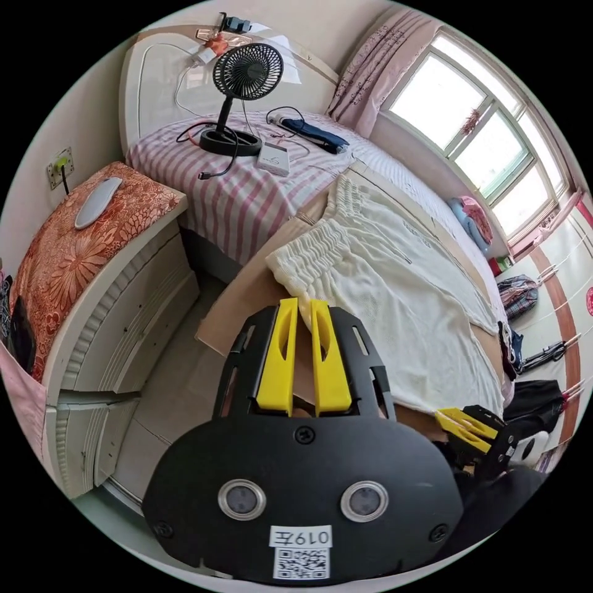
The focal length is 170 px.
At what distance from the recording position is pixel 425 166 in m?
1.632

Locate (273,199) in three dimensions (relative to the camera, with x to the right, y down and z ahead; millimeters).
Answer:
(-66, -270, 413)

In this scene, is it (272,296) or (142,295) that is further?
(142,295)

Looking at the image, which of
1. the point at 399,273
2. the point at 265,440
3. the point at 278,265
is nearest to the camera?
the point at 265,440

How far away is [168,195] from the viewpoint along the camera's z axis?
319 millimetres

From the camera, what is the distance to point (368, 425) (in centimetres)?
4.8

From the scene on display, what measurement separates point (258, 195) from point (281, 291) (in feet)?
1.007

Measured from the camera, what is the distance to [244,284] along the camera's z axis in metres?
0.270

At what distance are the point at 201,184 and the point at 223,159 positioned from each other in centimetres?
12.1

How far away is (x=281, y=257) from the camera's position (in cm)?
26.6

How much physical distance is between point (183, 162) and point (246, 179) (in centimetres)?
22.7

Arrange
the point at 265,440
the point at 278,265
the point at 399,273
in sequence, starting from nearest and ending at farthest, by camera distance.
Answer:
1. the point at 265,440
2. the point at 278,265
3. the point at 399,273

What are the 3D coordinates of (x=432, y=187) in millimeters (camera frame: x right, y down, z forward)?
(1992, -1680, 1775)

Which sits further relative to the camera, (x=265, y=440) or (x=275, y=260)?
(x=275, y=260)

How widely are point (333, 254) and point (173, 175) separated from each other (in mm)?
539

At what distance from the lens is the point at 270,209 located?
415 mm

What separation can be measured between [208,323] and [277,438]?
0.224 metres

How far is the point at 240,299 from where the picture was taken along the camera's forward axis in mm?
259

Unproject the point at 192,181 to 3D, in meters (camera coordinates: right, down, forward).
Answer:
(-0.304, -0.340, 0.372)

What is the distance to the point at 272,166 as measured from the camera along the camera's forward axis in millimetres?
440

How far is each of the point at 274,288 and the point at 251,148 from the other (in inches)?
20.41

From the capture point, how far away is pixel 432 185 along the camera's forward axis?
5.772 feet
